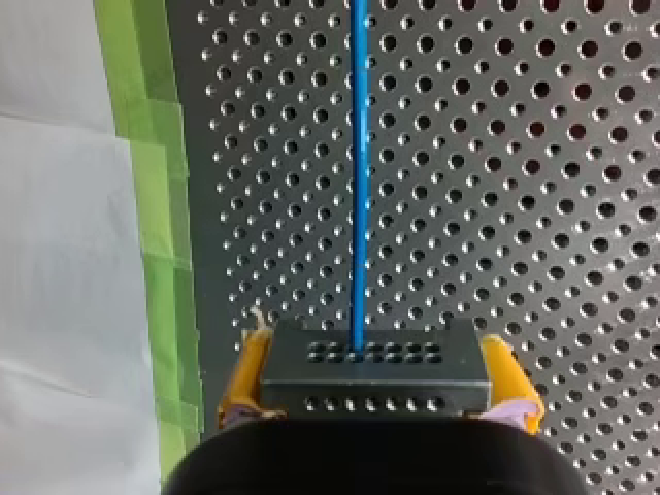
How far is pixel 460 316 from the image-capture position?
379mm

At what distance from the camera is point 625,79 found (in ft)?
0.97

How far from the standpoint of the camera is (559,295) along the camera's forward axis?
35.1 centimetres

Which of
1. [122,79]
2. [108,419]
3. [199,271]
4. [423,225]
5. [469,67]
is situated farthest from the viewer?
[108,419]

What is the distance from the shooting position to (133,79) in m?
0.40

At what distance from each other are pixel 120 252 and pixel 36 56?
13.9cm

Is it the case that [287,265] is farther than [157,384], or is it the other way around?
[157,384]

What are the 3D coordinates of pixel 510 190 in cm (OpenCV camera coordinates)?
(9.9, -3.1, 33.8)

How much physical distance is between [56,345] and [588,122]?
1.486 ft

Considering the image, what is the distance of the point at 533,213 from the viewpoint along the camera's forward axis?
33.9cm

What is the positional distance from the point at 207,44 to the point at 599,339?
0.934ft

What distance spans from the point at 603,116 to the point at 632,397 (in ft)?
0.55

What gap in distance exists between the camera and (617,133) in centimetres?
31.1

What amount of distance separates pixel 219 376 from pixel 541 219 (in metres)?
0.27

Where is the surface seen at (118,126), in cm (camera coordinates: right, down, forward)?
(-13.7, -7.8, 41.6)

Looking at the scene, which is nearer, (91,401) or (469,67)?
(469,67)

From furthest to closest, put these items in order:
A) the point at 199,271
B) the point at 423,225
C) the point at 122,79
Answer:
the point at 199,271
the point at 122,79
the point at 423,225

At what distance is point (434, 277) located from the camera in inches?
14.78

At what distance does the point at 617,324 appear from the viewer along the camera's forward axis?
34.5 centimetres

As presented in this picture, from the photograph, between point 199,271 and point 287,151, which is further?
point 199,271

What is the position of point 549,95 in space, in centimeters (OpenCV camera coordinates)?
(11.1, -7.7, 31.2)

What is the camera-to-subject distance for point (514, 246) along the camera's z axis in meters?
0.35

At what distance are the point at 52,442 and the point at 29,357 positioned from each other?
3.52 inches
